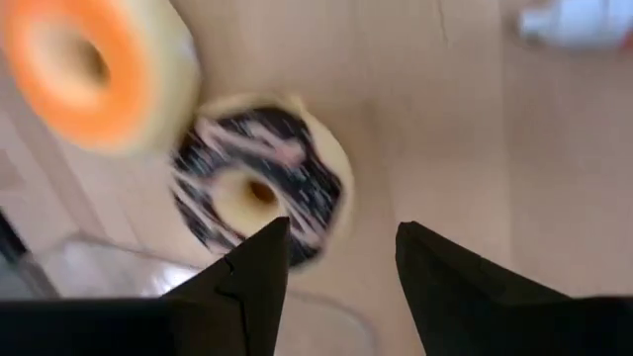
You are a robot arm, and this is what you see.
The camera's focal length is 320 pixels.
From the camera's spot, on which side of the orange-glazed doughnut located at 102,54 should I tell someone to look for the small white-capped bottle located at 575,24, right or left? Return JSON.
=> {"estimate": "right"}
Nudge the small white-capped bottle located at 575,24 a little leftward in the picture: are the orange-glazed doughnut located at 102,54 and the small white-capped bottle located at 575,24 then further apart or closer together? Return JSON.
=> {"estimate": "closer together"}
